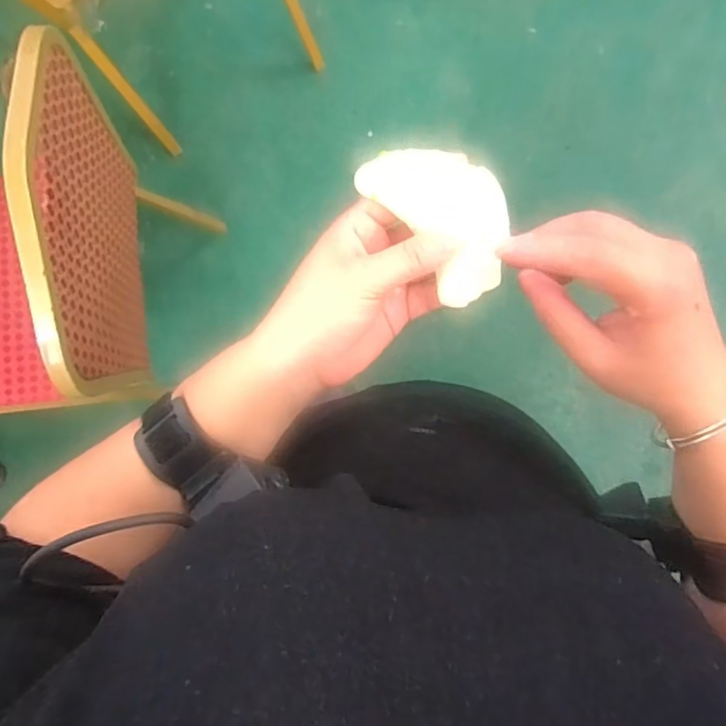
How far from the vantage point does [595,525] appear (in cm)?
35.0

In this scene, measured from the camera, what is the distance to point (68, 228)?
1.976 feet

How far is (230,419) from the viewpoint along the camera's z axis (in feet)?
0.984

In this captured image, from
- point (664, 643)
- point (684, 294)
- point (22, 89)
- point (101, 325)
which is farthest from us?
point (101, 325)

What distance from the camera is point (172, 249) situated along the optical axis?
1377 mm

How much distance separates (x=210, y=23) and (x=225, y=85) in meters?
0.242

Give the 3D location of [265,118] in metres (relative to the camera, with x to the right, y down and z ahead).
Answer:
(-0.246, -0.618, 1.373)

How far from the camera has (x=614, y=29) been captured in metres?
1.288

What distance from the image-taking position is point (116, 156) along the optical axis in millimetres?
809

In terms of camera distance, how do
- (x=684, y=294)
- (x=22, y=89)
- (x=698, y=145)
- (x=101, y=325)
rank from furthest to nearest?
(x=698, y=145)
(x=101, y=325)
(x=22, y=89)
(x=684, y=294)

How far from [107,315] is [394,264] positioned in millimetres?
554

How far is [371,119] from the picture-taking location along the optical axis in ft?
4.456

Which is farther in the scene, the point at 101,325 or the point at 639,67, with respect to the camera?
the point at 639,67

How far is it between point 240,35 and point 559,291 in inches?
60.38

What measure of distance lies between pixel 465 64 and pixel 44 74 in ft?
3.454

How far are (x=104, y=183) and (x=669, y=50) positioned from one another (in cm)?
131.0

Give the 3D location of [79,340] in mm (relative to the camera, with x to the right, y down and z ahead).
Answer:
(-307, -26, 604)

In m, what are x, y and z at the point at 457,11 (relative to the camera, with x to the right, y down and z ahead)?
(0.234, -0.867, 1.318)

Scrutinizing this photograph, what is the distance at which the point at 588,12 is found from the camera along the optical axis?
1.284 meters

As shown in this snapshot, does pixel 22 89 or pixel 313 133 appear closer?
pixel 22 89

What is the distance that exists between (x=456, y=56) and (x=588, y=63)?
321mm

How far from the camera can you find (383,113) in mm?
1360

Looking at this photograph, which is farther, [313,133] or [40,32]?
[313,133]
